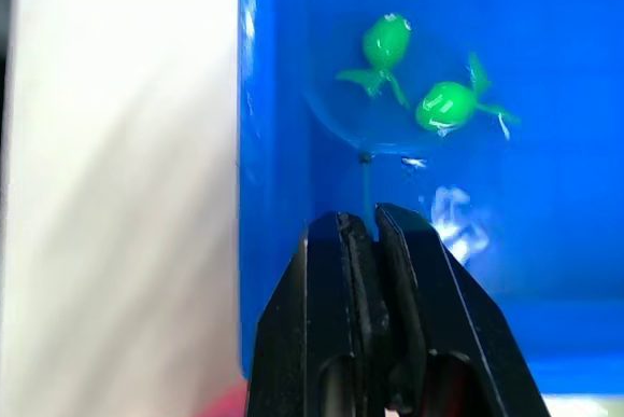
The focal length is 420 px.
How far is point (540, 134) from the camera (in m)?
0.179
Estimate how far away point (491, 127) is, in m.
0.178
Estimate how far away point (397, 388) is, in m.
0.061
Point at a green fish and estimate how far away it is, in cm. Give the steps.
Pixel: (386, 40)
Endpoints: (370, 96), (408, 24)
Span in the image = √((408 - 370)² + (96 - 24)²) = 81 px
Real span ≈ 3.2 cm
Depth = focal length × real span / span in the image = 420 × 3.2 / 81 = 16.6 cm
